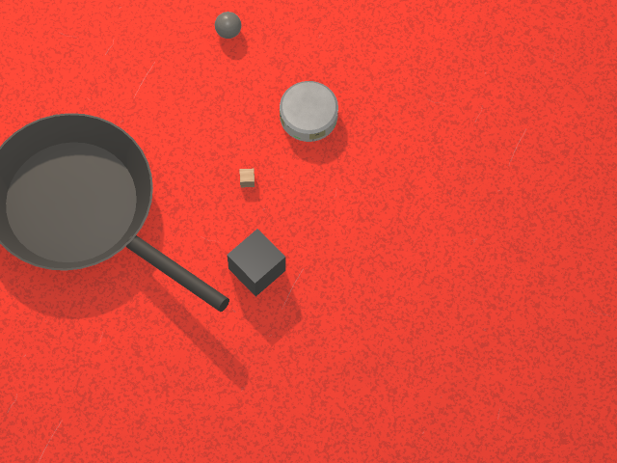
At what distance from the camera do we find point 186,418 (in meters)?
2.136

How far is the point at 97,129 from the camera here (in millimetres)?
2260

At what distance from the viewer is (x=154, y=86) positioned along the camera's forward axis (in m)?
2.319

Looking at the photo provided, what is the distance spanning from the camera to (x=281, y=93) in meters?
2.317

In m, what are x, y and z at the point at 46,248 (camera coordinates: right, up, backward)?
(-0.370, -0.024, -2.219)

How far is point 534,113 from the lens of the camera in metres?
2.310

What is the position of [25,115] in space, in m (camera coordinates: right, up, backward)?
(-0.414, 0.170, -2.299)

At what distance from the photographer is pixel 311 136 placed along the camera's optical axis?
2.268 metres

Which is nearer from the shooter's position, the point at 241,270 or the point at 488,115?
the point at 241,270

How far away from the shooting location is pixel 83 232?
222.9 cm

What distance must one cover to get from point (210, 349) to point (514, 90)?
0.595m

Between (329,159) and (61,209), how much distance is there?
1.284 feet

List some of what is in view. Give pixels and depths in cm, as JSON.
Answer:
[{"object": "block", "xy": [247, 177], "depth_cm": 224.4}]

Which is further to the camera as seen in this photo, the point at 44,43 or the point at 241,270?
the point at 44,43

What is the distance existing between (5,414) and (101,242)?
0.276 meters

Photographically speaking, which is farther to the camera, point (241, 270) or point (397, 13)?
point (397, 13)

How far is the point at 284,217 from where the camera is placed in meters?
2.245

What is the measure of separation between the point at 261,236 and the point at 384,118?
28.0 centimetres
